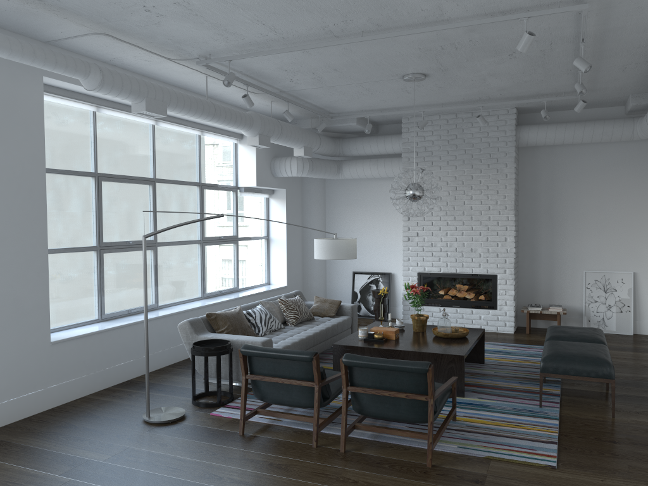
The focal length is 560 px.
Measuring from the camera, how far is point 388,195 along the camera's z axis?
9.33 m

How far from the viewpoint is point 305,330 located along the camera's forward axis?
21.1ft

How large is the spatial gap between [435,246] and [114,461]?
5741 millimetres

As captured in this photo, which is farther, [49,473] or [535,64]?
[535,64]

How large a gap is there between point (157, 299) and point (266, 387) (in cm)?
292

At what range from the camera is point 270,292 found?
8.66 metres

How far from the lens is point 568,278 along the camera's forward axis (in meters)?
8.29

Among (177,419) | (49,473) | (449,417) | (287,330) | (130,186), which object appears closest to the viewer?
(49,473)

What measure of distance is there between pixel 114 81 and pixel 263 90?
2070 millimetres

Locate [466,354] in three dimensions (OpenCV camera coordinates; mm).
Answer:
(1336, 1045, 5253)

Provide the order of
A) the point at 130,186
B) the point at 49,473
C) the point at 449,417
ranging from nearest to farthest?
1. the point at 49,473
2. the point at 449,417
3. the point at 130,186

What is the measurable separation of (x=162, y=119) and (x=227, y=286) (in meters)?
34.1

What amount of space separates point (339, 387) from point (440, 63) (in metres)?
3.35

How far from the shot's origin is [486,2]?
13.4 feet

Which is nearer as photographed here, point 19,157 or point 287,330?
point 19,157

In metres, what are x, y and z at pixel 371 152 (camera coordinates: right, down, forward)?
(0.75, -1.45, 8.98)

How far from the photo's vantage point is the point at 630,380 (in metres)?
5.71

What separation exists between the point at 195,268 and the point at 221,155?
17279 mm

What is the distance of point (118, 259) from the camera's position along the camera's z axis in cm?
2115

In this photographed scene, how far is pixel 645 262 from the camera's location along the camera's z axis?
7882 mm

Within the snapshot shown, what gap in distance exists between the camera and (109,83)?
15.3 ft

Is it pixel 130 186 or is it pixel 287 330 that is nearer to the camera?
pixel 287 330

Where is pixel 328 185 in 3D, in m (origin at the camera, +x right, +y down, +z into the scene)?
(0.08, -1.00, 9.76)
